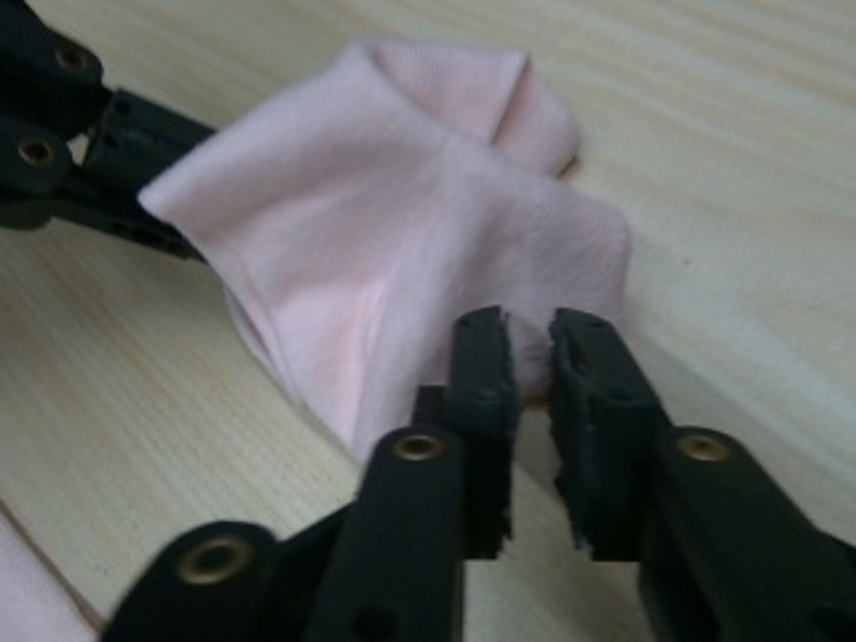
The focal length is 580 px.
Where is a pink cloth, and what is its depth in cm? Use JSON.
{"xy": [378, 215], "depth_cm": 10.8}
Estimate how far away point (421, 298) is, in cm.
9.0
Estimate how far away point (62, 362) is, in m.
0.145
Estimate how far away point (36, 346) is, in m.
0.148
